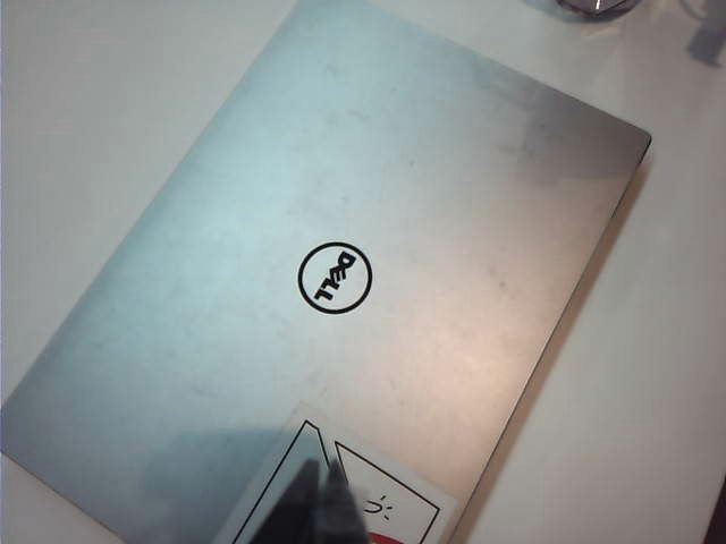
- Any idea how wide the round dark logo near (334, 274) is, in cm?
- Maybe 3.9 cm.
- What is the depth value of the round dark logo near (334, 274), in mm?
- Estimated at 277 mm.
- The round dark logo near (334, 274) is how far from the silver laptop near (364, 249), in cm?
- 2.2 cm
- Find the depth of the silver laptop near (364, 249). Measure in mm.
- The silver laptop near (364, 249) sits about 280 mm away.
